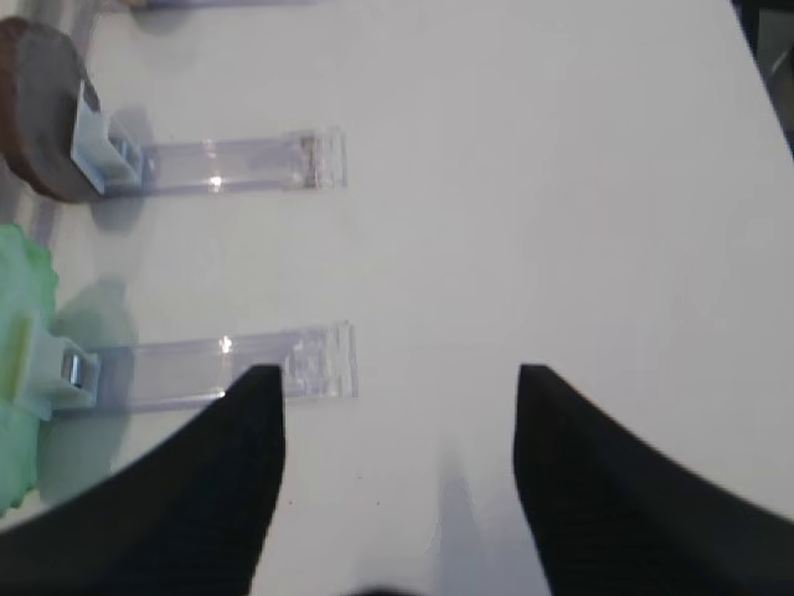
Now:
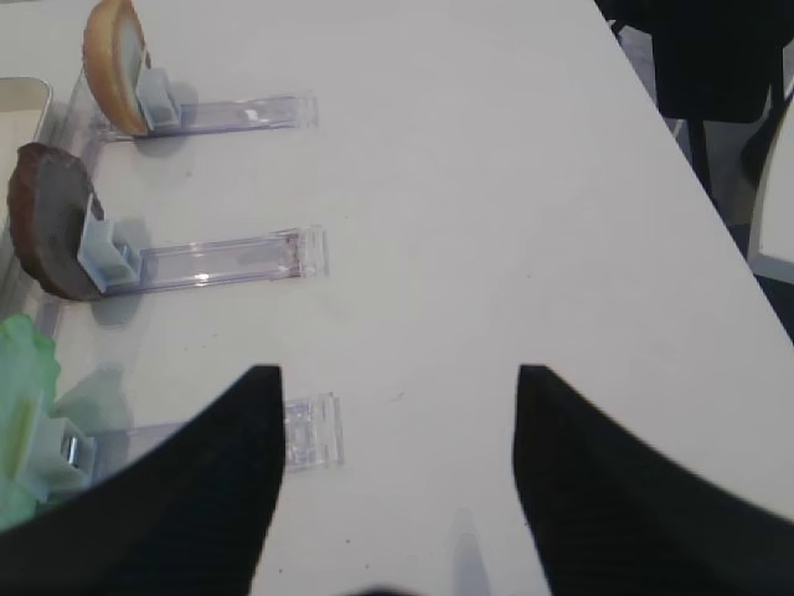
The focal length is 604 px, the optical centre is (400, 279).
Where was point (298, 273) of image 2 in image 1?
[313, 184]
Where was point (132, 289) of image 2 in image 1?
[133, 191]
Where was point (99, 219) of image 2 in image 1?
[94, 109]
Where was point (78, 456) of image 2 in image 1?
[81, 374]
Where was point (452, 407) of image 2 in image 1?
[474, 343]
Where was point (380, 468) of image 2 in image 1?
[395, 403]
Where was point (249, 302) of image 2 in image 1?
[261, 213]
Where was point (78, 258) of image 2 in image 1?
[72, 156]
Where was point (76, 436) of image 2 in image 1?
[77, 354]
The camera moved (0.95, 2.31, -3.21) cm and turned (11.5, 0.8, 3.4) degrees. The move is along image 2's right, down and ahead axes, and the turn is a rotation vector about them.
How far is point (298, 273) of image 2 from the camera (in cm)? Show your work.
Match in image 1: (313, 184)
Lens distortion: small
With the camera's turn undone = (313, 184) rotated by (-11.5, -0.8, -3.4) degrees = (303, 311)
Parallax in y = 311 - 273 = 38 px
Pixels from centre = 311 - 279 = 32 px
Depth = (focal length · move down - pixels from centre · move ahead) / parallax = (604 · 2.31 - 32 · (-3.21)) / 38 = (1395.24 - (-102.72)) / 38 = 1497.96 / 38 = 39.4 cm
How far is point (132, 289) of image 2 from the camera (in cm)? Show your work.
Match in image 1: (133, 191)
Lens distortion: small
With the camera's turn undone = (133, 191) rotated by (-11.5, -0.8, -3.4) degrees = (123, 329)
Parallax in y = 329 - 289 = 40 px
Pixels from centre = 329 - 279 = 50 px
Depth = (focal length · move down - pixels from centre · move ahead) / parallax = (604 · 2.31 - 50 · (-3.21)) / 40 = (1395.24 - (-160.5)) / 40 = 1555.74 / 40 = 38.9 cm
